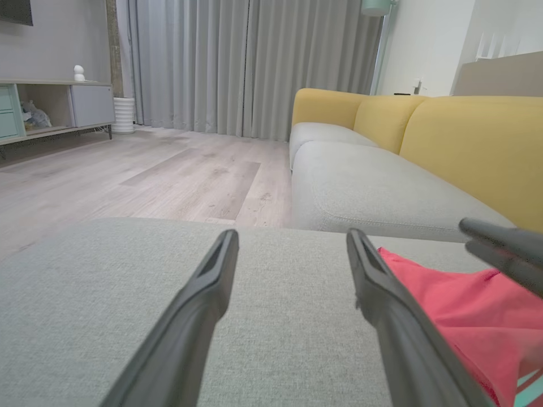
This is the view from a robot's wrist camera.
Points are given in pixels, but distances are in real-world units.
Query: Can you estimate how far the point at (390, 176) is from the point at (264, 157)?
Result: 184.5 centimetres
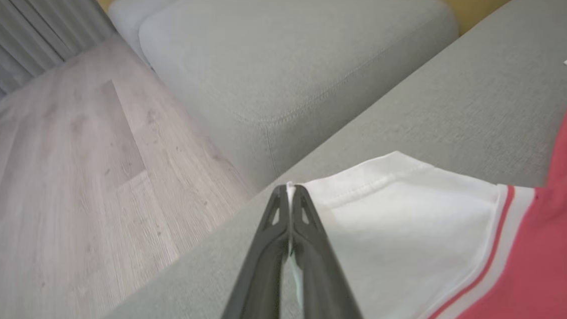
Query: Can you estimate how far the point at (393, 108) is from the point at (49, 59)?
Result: 338.6 centimetres
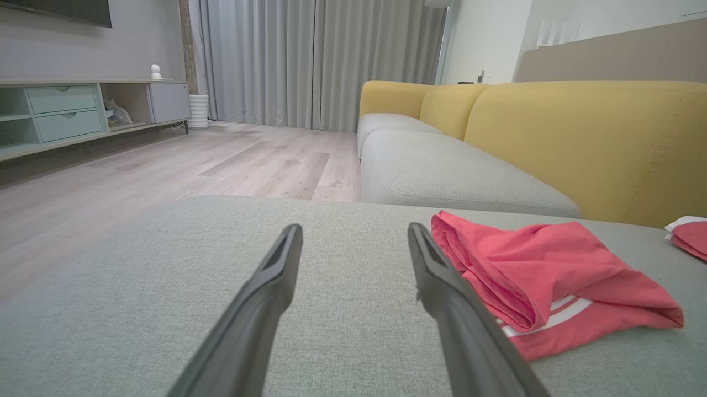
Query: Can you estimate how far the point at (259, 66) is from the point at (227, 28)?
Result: 55.3 centimetres
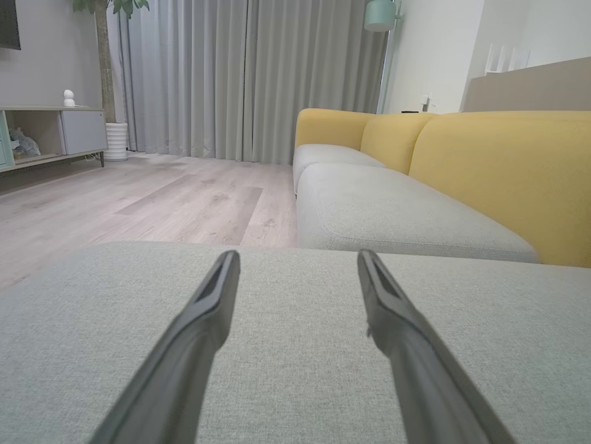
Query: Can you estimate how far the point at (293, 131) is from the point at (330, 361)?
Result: 355.3 centimetres
